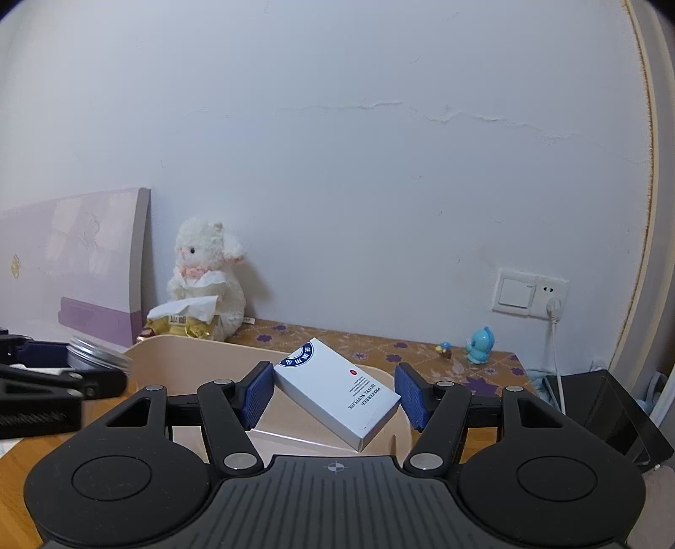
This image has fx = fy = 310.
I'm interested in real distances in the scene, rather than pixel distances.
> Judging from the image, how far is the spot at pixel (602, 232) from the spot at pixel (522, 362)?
approximately 33.5 cm
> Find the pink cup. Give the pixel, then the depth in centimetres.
I can't see the pink cup here.
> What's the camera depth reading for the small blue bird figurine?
approximately 53.0 cm
